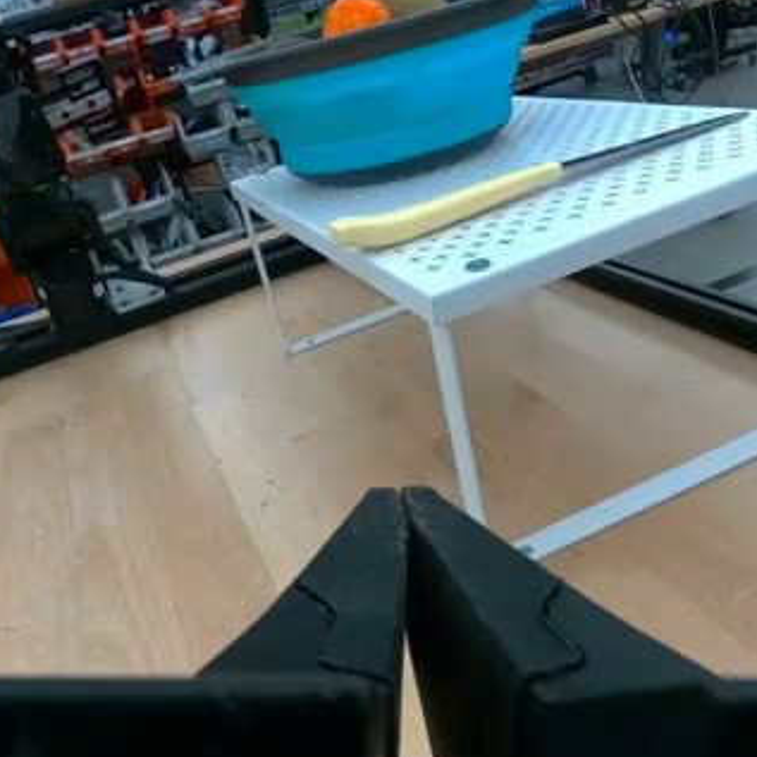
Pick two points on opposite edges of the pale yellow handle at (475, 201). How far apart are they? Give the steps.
Physical span ≈ 10.8 cm
Edges: (332, 241), (555, 180)
Span in pixels = √((555 - 332)² + (241 - 180)²) = 231 px
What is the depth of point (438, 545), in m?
0.084
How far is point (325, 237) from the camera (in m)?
0.379
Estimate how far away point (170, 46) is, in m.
2.209
